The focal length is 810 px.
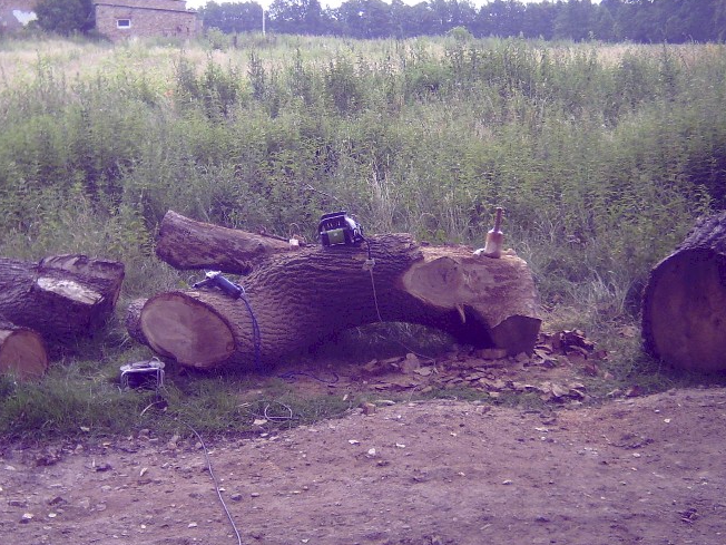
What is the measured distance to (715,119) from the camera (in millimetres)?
8723

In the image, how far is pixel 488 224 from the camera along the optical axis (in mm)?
8086

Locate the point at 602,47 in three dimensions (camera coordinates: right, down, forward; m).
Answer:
(4.52, -4.25, 15.34)

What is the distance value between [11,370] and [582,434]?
382cm

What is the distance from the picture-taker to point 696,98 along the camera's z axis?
1013 cm

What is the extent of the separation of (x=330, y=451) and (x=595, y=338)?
280cm

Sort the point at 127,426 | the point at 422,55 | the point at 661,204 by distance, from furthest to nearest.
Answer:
1. the point at 422,55
2. the point at 661,204
3. the point at 127,426

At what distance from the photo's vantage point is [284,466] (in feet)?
14.6

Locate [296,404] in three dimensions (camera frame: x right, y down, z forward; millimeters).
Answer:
(-436, 862, 5284)

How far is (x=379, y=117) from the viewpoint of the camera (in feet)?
34.6

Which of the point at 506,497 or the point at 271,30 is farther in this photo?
the point at 271,30

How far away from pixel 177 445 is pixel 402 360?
6.24ft

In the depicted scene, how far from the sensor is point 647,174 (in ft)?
26.2

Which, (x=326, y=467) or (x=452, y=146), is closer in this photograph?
(x=326, y=467)

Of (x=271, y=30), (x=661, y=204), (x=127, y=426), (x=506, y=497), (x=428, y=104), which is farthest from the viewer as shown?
(x=271, y=30)

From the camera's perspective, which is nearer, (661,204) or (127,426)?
(127,426)

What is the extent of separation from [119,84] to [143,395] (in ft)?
29.1

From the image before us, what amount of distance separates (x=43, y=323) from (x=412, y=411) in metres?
2.97

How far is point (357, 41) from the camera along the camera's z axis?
21.6 meters

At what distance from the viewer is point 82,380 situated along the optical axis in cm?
566

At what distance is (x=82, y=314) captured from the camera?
20.0 feet

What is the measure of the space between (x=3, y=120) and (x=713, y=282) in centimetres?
928

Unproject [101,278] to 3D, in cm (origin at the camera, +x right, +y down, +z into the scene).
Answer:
(-206, 4, 630)
